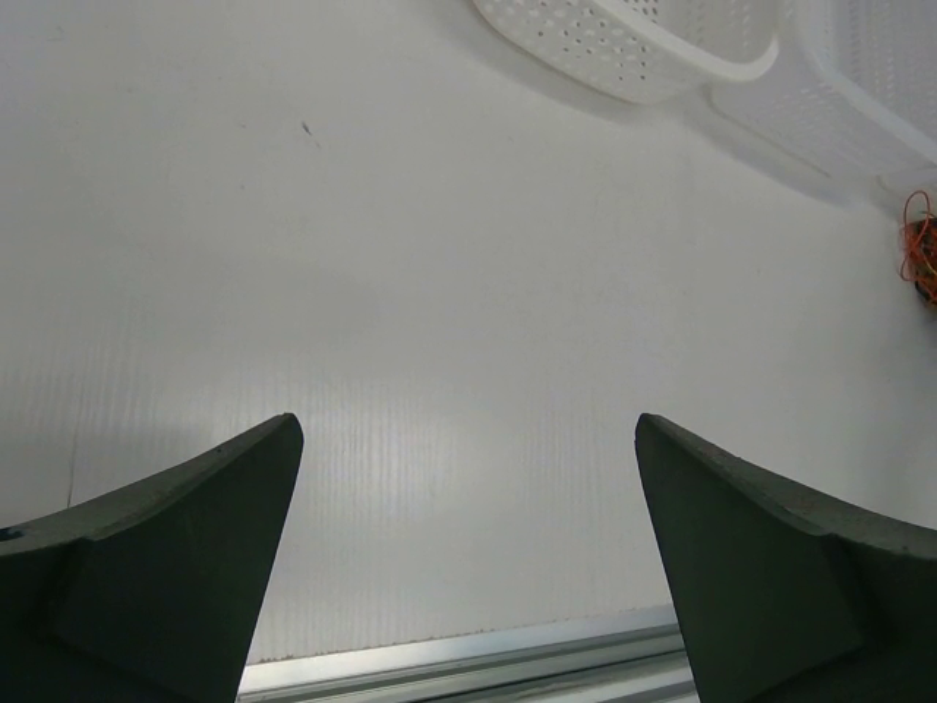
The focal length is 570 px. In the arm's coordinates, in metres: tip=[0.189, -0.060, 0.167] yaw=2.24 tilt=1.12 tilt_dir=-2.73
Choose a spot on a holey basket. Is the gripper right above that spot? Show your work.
Holey basket: at (636, 50)
Where the gripper would land: (300, 446)
Gap right in the picture ≈ 0.172 m
Gap up in the picture ≈ 0.238 m
Picture right, in the arm's axes = (cos(yaw), sin(yaw)) = (cos(2.24), sin(2.24)) = (-0.620, 0.784)
Picture up, in the arm's axes = (-sin(yaw), cos(yaw)) = (-0.784, -0.620)
Move = gap right × picture right + gap up × picture up = 0.172 × (-0.620, 0.784) + 0.238 × (-0.784, -0.620) = (-0.293, -0.013) m
Target = tip + move = (0.189, -0.060) + (-0.293, -0.013) = (-0.104, -0.073) m
Length of the move = √((-0.293)² + (-0.013)²) = 0.293 m
Lined up (within 0.02 m)? 0.293 ≥ 0.02, so no
